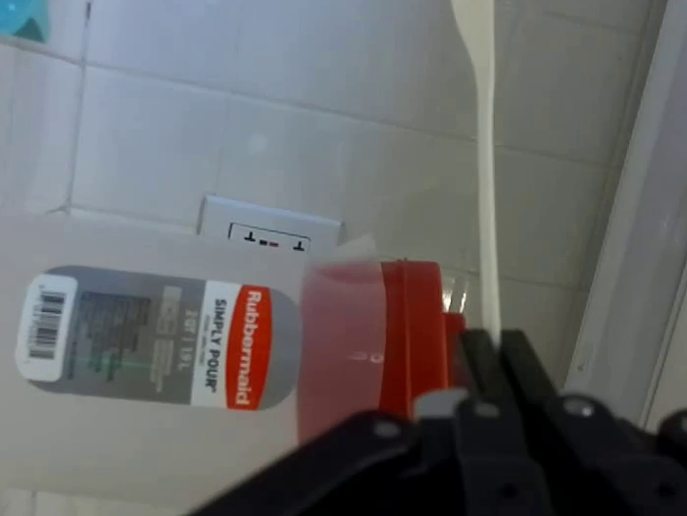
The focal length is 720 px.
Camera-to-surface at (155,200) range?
I'd estimate 618 mm.

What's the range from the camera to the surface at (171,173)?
Maybe 617 mm.

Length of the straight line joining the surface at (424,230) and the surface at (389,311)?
Close to 370 mm.

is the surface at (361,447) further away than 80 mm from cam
yes

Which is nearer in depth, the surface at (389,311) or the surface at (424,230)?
Going with the surface at (389,311).

